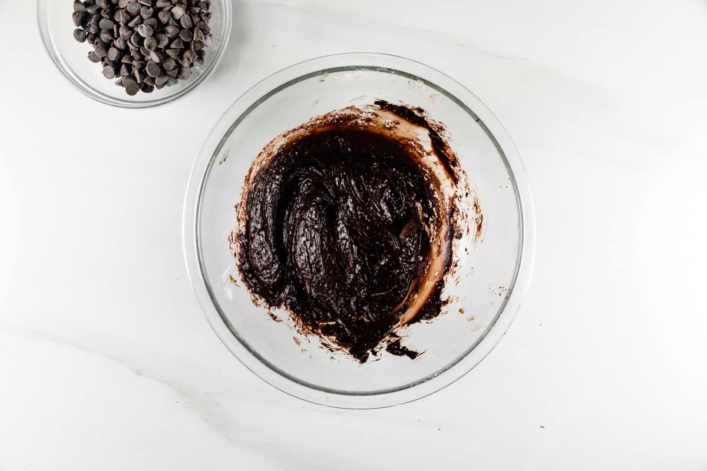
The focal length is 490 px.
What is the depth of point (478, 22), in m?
0.359
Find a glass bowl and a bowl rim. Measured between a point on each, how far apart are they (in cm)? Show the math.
Glass bowl: at (480, 265), depth: about 35.0 cm
Bowl rim: at (224, 323), depth: about 33.7 cm
Difference in the image plane: about 18.4 cm
Depth difference = 35.0 - 33.7 = 1.3 cm
Distance = sqrt(difference in the image plane^2 + depth difference^2) = sqrt(18.4^2 + 1.3^2) = 18.4 cm
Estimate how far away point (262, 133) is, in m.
0.340
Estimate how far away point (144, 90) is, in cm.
34.7
